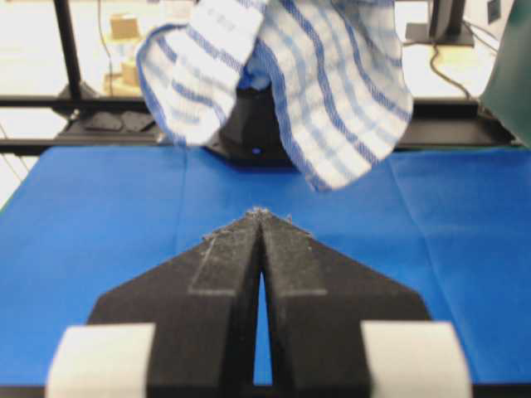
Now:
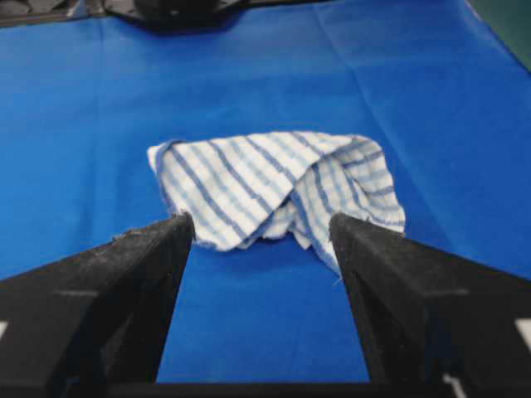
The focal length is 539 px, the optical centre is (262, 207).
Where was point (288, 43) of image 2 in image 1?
[361, 196]
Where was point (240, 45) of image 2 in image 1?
[315, 191]
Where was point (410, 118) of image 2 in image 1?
[480, 302]
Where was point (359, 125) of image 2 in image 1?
[428, 304]
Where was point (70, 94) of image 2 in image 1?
[150, 226]
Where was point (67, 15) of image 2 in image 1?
[157, 140]
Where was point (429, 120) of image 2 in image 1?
[499, 308]
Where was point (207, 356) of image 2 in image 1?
out of view
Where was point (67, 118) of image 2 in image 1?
[146, 253]
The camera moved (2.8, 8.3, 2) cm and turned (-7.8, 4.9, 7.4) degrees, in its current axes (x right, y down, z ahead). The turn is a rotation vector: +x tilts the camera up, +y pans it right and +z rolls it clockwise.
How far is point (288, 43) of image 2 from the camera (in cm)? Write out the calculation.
Match in image 1: (361, 196)
Lens distortion: small
Without the rotation = (361, 196) rotated by (7.8, -4.9, -7.4) degrees = (308, 113)
Disparity in y = 113 - 43 = 70 px
Pixels from centre = 113 - 207 = -94 px
Depth = (focal length * move down - pixels from centre * move ahead) / disparity = (539 * 8.3 - (-94) * 2) / 70 = (4473.7 - (-188)) / 70 = 4661.7 / 70 = 66.6 cm
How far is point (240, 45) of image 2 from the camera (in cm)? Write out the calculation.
Match in image 1: (315, 191)
Lens distortion: small
Without the rotation = (315, 191) rotated by (7.8, -4.9, -7.4) degrees = (262, 113)
Disparity in y = 113 - 45 = 68 px
Pixels from centre = 113 - 207 = -94 px
Depth = (focal length * move down - pixels from centre * move ahead) / disparity = (539 * 8.3 - (-94) * 2) / 68 = (4473.7 - (-188)) / 68 = 4661.7 / 68 = 68.6 cm
